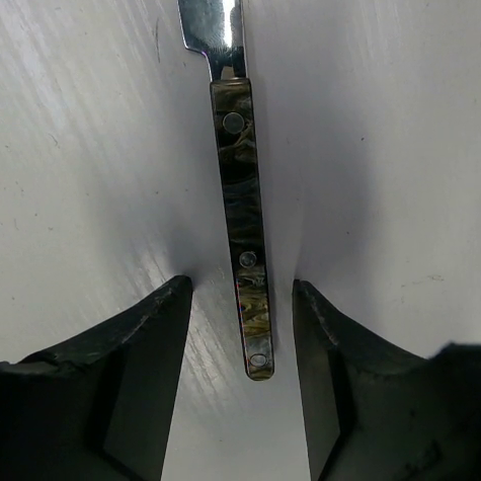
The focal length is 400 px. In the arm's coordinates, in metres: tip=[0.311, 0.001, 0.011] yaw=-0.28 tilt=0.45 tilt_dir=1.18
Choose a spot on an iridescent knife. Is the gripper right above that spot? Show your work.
Iridescent knife: pixel (211, 17)
Spot straight below the gripper: (239, 286)
Error right in the picture: about -0.007 m
Error up in the picture: about 0.089 m
Picture right, in the arm's axes = (cos(yaw), sin(yaw)) = (cos(-0.28), sin(-0.28)) = (0.961, -0.276)
Picture up, in the arm's axes = (-sin(yaw), cos(yaw)) = (0.276, 0.961)
Move = error right * picture right + error up * picture up = -0.007 * (0.961, -0.276) + 0.089 * (0.276, 0.961) = (0.018, 0.087) m
New position = tip + move = (0.311, 0.001) + (0.018, 0.087) = (0.329, 0.088) m
Distance to move = sqrt(0.018^2 + 0.087^2) = 0.089 m
Lined up (within 0.02 m)? 0.089 >= 0.02, so no
